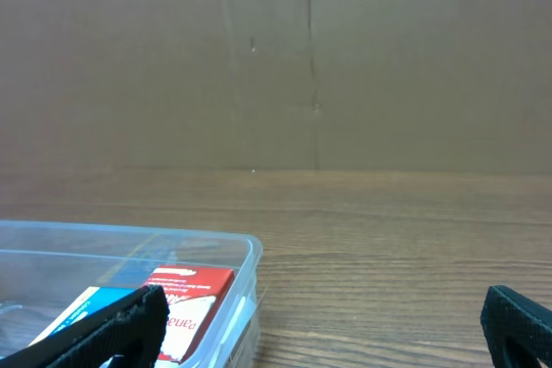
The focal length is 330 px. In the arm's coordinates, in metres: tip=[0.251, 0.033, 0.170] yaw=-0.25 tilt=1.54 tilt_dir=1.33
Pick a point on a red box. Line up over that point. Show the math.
Red box: at (196, 285)
Where the gripper would land: below the picture
Gap right in the picture ≈ -0.103 m
Gap up in the picture ≈ 0.125 m
Picture right, in the arm's axes = (cos(yaw), sin(yaw)) = (cos(-0.25), sin(-0.25)) = (0.969, -0.247)
Picture up, in the arm's axes = (-sin(yaw), cos(yaw)) = (0.247, 0.969)
Move = gap right · picture right + gap up · picture up = -0.103 · (0.969, -0.247) + 0.125 · (0.247, 0.969) = (-0.069, 0.147) m
Target = tip + move = (0.251, 0.033) + (-0.069, 0.147) = (0.182, 0.180) m
Length of the move = √((-0.069)² + 0.147²) = 0.162 m
Lined up already (within 0.02 m)? 0.162 ≥ 0.02, so no
